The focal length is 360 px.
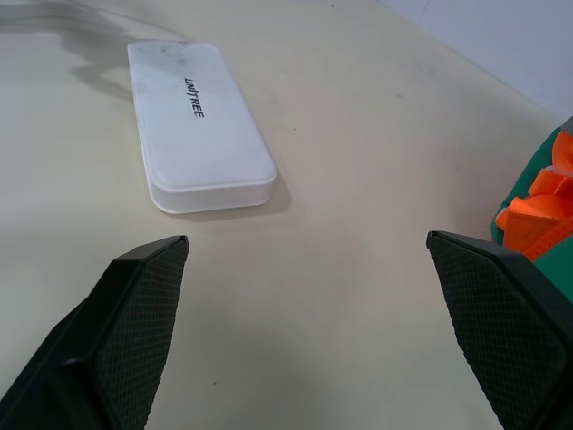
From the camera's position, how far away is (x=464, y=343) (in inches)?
3.29

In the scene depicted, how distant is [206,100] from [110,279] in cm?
20.6

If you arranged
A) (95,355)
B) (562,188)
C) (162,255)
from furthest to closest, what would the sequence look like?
(562,188) > (162,255) > (95,355)

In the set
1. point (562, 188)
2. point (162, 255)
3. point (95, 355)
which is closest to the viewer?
point (95, 355)

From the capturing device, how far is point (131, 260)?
0.244 ft

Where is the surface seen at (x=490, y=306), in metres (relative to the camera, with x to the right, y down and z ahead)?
(0.042, 0.019, 0.073)

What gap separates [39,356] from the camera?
5.6cm

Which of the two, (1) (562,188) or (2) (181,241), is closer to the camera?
(2) (181,241)

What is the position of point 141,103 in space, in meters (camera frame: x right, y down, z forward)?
(-0.095, -0.073, 0.233)

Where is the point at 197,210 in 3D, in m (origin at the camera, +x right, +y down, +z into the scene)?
(-0.054, -0.002, 0.216)

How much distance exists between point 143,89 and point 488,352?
0.25m

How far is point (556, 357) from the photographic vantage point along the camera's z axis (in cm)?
5.7

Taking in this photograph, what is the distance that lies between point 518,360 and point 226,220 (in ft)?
0.58

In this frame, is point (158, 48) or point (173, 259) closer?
point (173, 259)

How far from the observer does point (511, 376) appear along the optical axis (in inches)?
2.64

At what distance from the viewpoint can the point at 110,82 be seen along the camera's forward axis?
0.29 metres

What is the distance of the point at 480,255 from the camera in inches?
3.02

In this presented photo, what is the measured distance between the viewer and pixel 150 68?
26.2 cm

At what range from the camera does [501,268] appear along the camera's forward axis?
0.234 ft

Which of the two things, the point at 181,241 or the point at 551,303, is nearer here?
the point at 551,303

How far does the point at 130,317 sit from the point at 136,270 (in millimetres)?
10

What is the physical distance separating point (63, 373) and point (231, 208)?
0.573 ft
